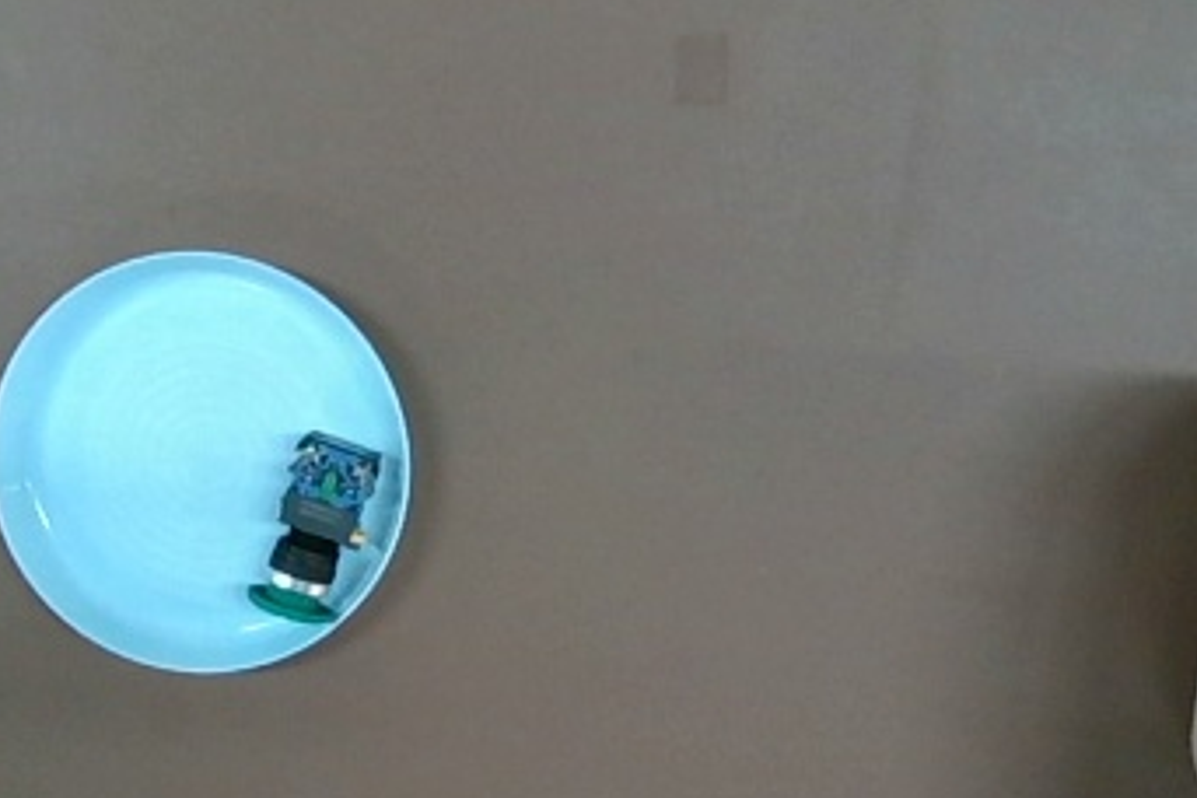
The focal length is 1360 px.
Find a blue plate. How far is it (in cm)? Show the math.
Location: (159, 400)
Endpoints: (199, 253), (199, 670)
Size in the image = 670 − 253 = 417 px
Actual size ≈ 18.3 cm
Depth = focal length × actual size / size in the image = 1360 × 18.3 / 417 = 59.7 cm
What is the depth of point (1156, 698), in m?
0.601
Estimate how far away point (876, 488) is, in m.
0.595
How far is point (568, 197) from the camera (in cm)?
58.5
